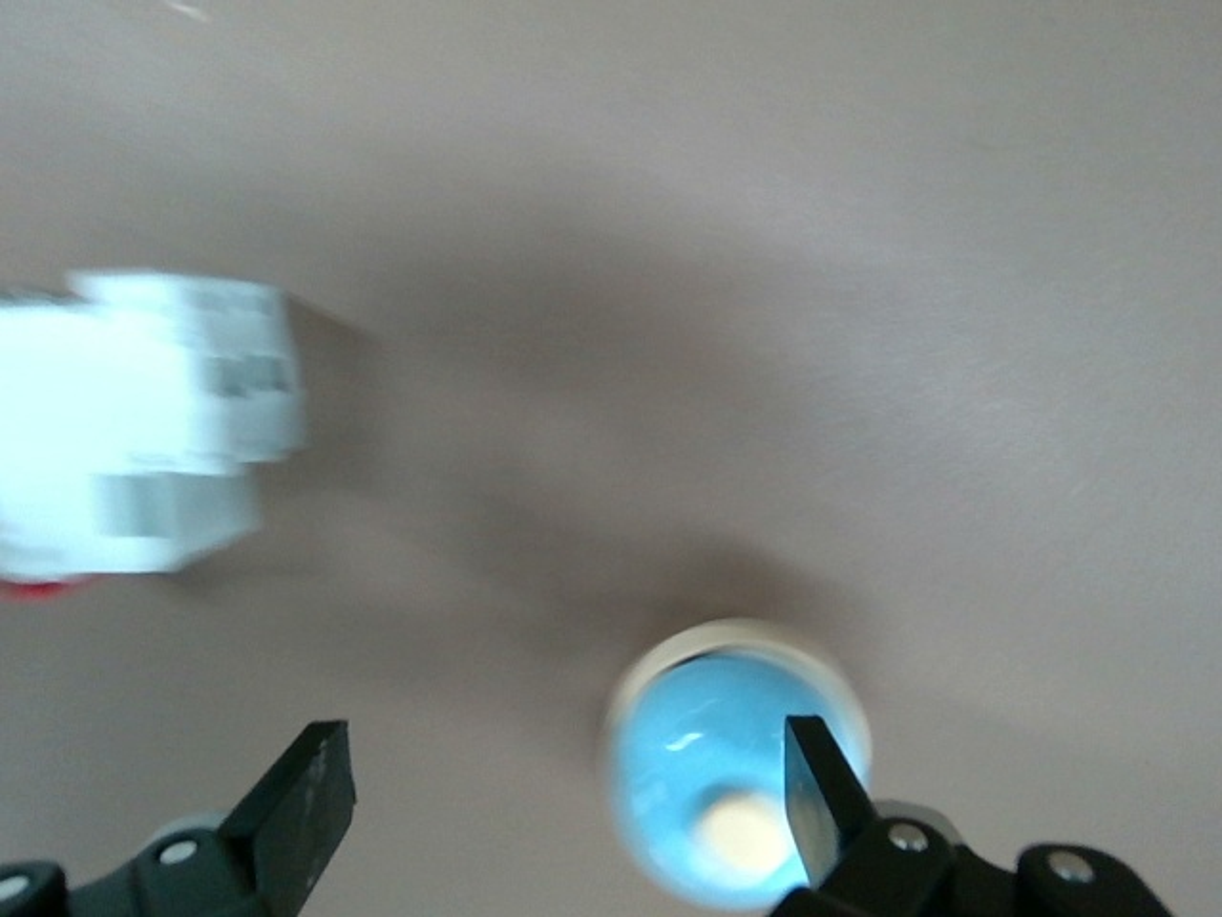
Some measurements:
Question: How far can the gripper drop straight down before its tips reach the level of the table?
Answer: 37 millimetres.

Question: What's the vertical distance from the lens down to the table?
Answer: 185 millimetres.

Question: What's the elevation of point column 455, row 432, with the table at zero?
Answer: 0 millimetres.

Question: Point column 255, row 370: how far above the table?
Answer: 17 millimetres.

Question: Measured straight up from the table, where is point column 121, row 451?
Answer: 35 millimetres.

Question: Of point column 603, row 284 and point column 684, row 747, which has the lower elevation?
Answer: Point column 603, row 284.

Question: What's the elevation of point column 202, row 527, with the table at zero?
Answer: 24 millimetres.

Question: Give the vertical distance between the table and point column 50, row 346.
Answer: 35 millimetres.

